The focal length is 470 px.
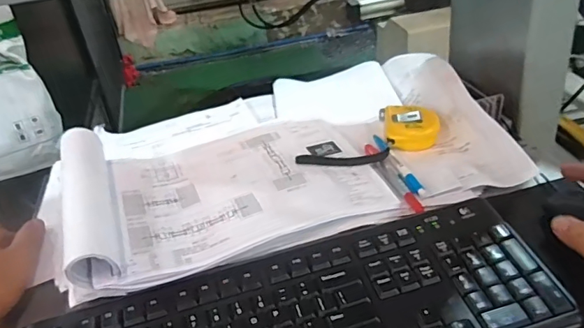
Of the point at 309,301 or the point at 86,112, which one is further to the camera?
the point at 86,112

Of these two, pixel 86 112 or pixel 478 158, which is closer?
pixel 478 158

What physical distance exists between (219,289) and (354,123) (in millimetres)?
313

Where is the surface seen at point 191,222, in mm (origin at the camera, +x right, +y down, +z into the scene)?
(-99, 58, 465)

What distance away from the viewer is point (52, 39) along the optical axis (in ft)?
6.106

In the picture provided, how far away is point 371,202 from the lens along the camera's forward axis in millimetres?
473

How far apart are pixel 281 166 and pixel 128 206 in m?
0.166

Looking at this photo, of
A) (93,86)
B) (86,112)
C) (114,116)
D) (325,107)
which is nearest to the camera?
(325,107)

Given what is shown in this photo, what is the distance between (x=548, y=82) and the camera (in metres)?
0.579

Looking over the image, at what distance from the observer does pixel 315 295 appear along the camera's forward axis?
1.301 feet

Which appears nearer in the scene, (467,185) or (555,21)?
(467,185)

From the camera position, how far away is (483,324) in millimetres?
363

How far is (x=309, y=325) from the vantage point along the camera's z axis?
0.376m

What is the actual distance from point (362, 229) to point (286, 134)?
183 mm

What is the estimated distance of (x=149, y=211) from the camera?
48.0 centimetres

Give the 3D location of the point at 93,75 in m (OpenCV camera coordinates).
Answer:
(-0.991, -0.446, 2.367)

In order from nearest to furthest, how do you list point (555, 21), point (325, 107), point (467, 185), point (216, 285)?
point (216, 285)
point (467, 185)
point (555, 21)
point (325, 107)

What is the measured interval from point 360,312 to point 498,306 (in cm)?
10.7

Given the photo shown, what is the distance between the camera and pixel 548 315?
1.190 ft

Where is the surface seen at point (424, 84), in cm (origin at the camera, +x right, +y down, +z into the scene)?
(17.5, -10.5, 62.7)

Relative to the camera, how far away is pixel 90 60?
93.59 inches

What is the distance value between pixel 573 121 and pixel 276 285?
1.241m

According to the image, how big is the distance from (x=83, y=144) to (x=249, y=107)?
23.6 cm
